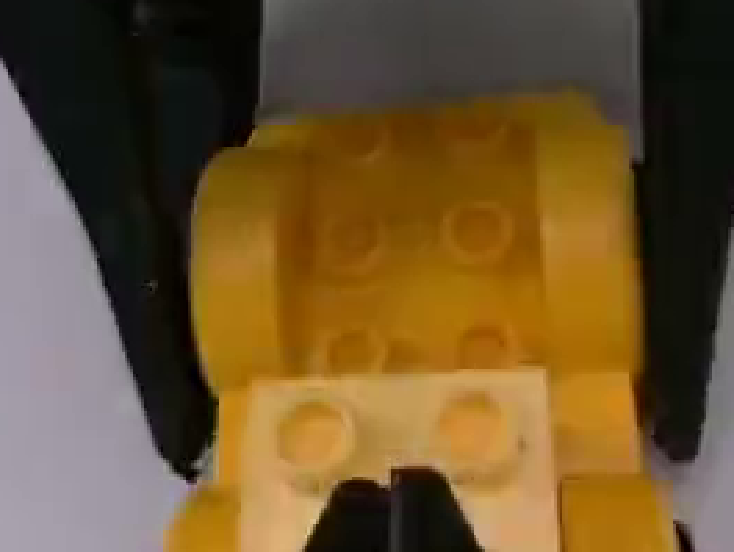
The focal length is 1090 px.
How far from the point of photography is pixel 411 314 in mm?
124

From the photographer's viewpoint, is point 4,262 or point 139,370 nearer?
point 139,370

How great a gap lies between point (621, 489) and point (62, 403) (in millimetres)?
87

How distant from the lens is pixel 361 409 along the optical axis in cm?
11.4

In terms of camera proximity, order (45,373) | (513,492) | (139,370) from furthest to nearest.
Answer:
(45,373) > (139,370) > (513,492)

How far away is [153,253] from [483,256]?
0.039 metres

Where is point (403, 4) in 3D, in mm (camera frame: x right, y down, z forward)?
(6, -47, 184)

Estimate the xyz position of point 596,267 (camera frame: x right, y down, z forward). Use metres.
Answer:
(0.025, -0.001, 0.117)

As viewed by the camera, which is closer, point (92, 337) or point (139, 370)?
point (139, 370)

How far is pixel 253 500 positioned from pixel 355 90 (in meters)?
0.084

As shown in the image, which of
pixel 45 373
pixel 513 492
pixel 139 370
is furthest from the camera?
pixel 45 373

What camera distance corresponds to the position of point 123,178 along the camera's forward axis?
0.416ft

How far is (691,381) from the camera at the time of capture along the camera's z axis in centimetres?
12.9

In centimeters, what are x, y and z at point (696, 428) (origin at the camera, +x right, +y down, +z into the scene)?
(4.0, 1.8, 13.4)

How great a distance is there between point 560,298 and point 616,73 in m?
0.066

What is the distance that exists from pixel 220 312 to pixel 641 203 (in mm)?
49

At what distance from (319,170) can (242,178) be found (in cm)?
1.1

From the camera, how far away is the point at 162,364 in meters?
0.138

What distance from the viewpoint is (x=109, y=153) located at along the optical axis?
126 millimetres

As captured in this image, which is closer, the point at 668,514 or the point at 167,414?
the point at 668,514

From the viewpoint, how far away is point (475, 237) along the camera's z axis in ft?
0.409

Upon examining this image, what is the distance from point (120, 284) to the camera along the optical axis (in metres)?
0.134

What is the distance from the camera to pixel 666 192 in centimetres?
11.8
